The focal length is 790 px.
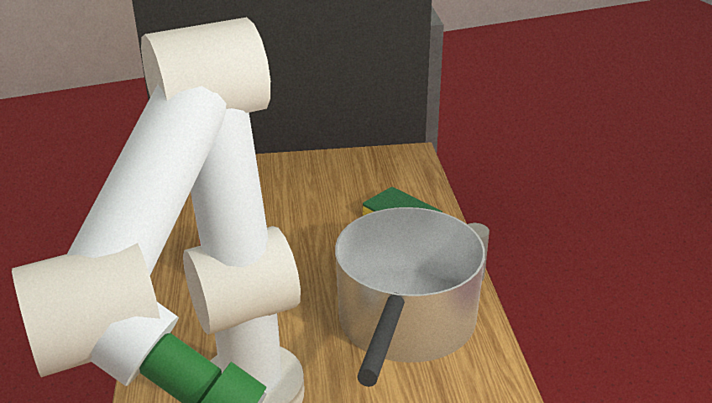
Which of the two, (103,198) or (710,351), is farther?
(710,351)

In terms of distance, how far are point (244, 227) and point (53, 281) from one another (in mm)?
227

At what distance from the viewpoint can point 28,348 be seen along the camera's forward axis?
2.40 meters

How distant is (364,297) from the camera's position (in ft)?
3.31

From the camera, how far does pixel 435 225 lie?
1147 millimetres

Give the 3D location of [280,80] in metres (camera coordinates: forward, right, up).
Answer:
(1.552, -0.147, 0.237)

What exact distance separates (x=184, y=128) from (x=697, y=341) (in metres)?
2.10

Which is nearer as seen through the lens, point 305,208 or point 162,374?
point 162,374

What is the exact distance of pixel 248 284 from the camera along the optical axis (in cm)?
85.0

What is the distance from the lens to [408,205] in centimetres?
129.9

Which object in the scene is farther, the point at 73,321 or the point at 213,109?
the point at 213,109

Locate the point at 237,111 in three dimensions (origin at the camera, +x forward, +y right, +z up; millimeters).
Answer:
(803, -120, 91)

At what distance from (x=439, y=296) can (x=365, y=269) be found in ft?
0.69

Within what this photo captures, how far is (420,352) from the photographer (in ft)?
3.39

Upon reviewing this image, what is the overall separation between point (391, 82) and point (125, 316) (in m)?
1.01

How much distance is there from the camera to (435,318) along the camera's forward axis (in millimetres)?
1005

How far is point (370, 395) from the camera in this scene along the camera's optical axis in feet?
3.27
